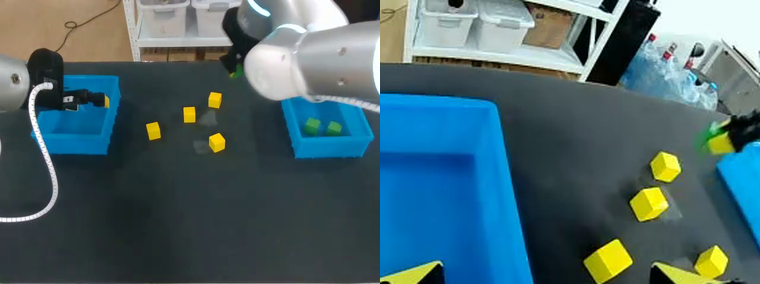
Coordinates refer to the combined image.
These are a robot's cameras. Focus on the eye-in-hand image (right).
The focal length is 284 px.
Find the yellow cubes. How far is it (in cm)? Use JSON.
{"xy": [610, 260], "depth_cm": 24.8}
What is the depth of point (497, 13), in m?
1.321
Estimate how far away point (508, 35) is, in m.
1.410
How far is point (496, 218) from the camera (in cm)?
21.6
